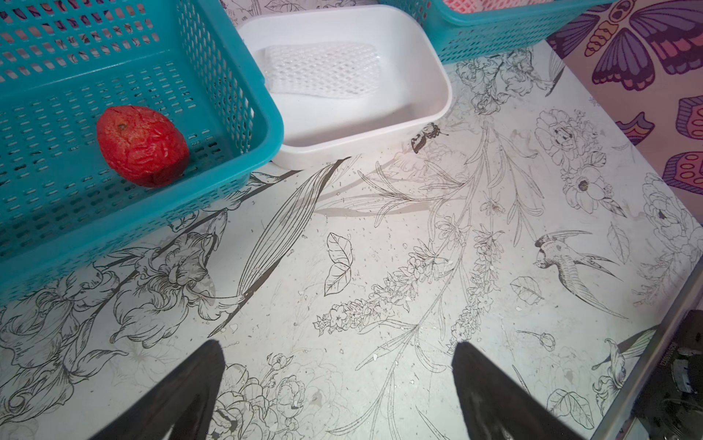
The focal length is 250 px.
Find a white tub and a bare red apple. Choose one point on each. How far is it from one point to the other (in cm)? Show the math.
White tub: at (438, 114), depth ≈ 28.3 cm
Bare red apple: at (143, 147), depth ≈ 21.1 cm
Difference in the image plane ≈ 28.6 cm
Depth difference = 28.3 − 21.1 = 7.2 cm
Distance = √(difference in the image plane² + depth difference²) = √(28.6² + 7.2²) = 29.5 cm
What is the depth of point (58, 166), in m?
0.248
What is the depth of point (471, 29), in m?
0.323
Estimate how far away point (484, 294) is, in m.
0.305
